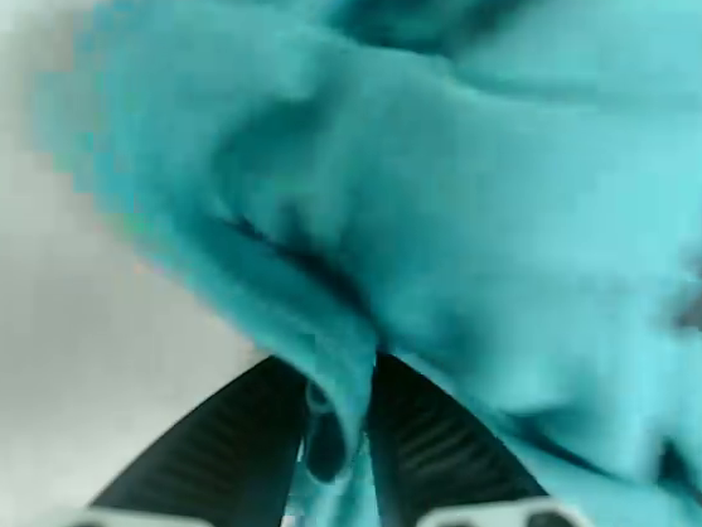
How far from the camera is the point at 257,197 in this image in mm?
116

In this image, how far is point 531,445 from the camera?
13.8 cm

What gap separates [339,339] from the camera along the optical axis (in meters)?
0.121

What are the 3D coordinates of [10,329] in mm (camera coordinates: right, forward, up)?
(-76, 130, -15)

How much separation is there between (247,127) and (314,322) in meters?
0.041

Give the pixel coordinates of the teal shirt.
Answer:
[518, 225]

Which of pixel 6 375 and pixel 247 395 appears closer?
pixel 247 395

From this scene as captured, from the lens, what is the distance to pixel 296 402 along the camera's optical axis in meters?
0.111

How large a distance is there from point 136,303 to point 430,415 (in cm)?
6.9

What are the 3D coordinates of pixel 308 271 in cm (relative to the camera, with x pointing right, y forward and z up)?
(-0.9, 12.1, -0.2)

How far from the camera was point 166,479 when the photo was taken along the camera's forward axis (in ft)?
0.288

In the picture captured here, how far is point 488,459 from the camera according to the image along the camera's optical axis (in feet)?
0.303

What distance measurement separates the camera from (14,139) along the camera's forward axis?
117 millimetres

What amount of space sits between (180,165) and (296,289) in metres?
0.034

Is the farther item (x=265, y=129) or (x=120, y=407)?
(x=120, y=407)

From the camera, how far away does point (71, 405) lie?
0.135 metres

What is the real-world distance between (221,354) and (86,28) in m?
0.071
